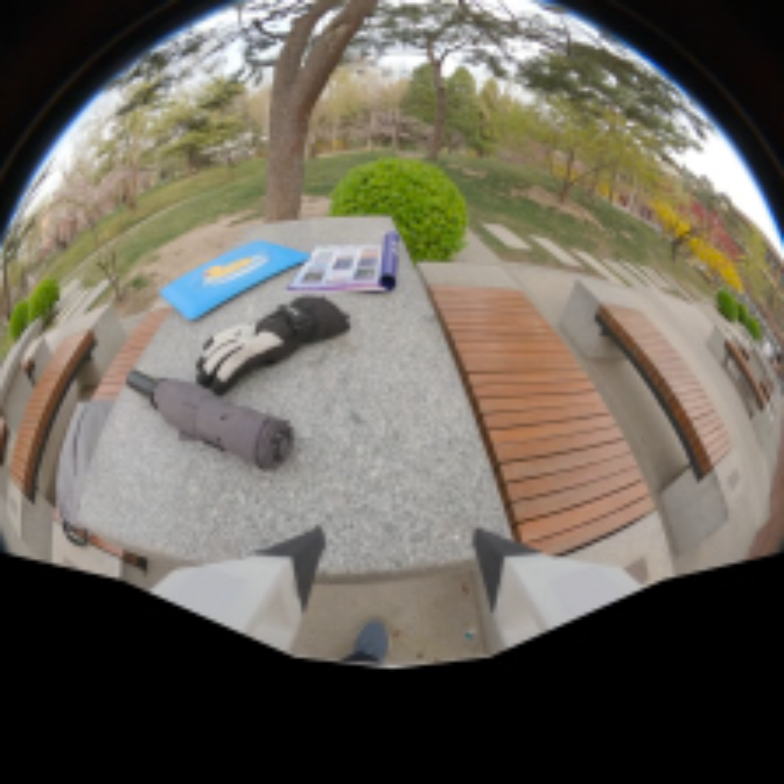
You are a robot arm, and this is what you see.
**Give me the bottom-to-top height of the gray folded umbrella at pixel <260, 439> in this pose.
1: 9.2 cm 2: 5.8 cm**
2

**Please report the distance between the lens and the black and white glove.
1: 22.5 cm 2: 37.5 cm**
2

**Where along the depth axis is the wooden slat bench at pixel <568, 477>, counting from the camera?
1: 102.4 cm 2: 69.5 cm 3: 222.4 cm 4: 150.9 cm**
2

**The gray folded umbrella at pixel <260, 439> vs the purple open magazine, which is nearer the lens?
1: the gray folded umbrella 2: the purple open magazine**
1

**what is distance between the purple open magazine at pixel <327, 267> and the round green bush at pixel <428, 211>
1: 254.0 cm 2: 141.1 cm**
2

